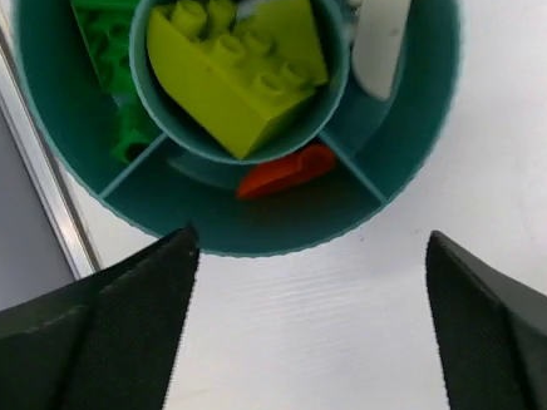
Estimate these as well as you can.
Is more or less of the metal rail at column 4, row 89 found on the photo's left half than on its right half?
more
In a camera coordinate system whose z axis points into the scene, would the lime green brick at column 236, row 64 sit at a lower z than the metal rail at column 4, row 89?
yes
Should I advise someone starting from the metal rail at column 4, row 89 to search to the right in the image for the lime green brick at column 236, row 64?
yes
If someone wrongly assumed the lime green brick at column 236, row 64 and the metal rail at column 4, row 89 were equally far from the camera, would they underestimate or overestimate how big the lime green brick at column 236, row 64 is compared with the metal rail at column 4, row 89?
overestimate
